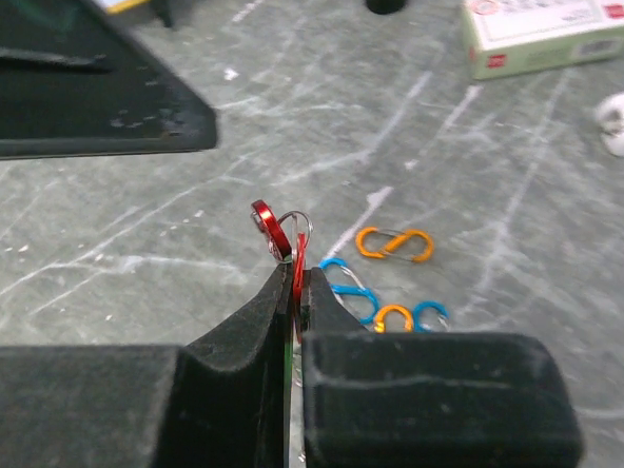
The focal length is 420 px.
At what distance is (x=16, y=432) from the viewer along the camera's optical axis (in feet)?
0.099

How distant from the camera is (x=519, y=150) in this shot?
30.3 centimetres

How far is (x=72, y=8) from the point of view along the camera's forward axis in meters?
0.111

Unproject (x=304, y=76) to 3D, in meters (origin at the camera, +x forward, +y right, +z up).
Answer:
(0.355, -0.007, 0.136)

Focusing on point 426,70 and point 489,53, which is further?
point 426,70

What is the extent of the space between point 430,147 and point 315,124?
0.305 feet

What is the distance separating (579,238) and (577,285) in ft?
0.107

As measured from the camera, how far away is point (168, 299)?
298 mm

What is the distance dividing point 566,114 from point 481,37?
88 millimetres

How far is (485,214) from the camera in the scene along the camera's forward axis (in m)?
0.289

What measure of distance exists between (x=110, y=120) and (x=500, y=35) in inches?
11.46

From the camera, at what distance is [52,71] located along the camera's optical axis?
0.363 feet

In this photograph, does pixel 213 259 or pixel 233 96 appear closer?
pixel 213 259

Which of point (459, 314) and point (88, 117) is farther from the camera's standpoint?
point (459, 314)

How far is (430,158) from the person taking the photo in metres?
0.310

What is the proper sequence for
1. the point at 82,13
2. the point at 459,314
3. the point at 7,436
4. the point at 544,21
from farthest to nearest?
the point at 544,21 → the point at 459,314 → the point at 82,13 → the point at 7,436

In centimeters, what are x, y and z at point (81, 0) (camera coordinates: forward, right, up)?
(11.1, -6.3, 6.4)

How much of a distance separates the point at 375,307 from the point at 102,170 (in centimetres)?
25.2

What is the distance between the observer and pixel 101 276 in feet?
1.023

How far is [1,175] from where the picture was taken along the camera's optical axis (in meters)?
0.360

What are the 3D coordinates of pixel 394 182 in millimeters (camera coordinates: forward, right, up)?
(307, 62, 38)

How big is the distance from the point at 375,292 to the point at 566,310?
0.395ft

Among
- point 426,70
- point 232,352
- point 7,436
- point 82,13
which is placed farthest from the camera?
point 426,70
